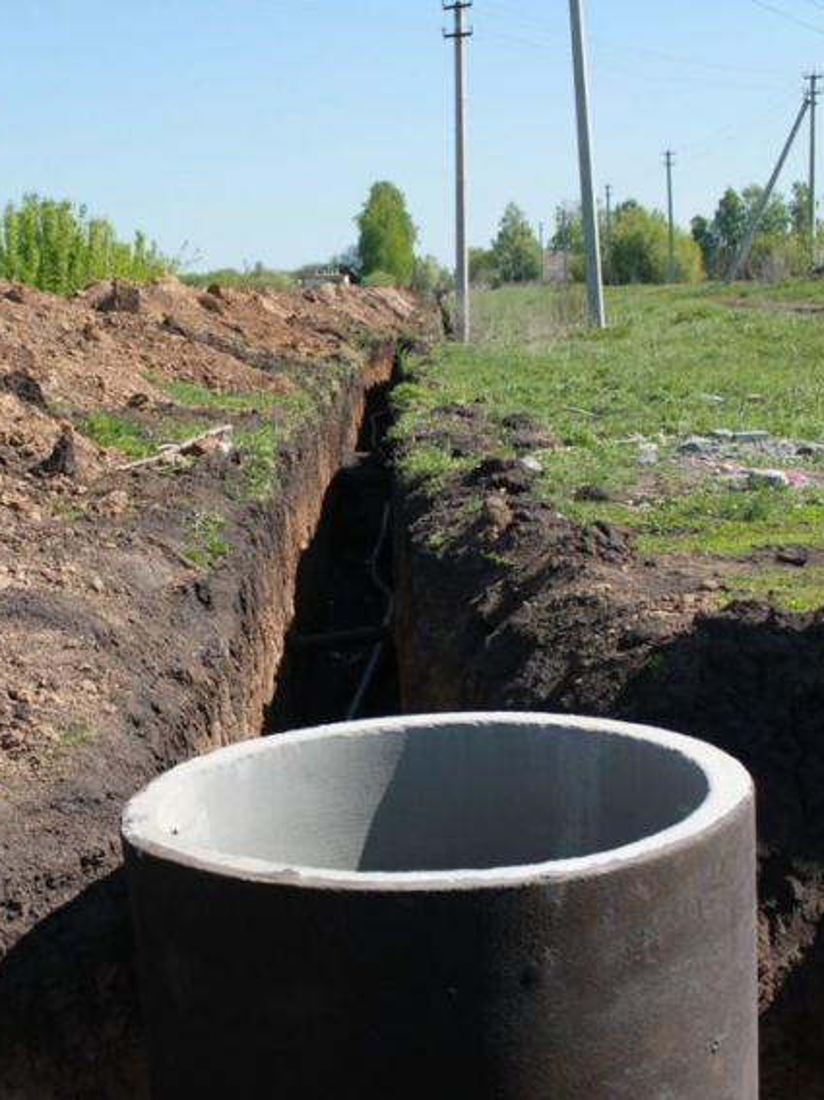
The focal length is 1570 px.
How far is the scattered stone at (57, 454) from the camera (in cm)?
907.0
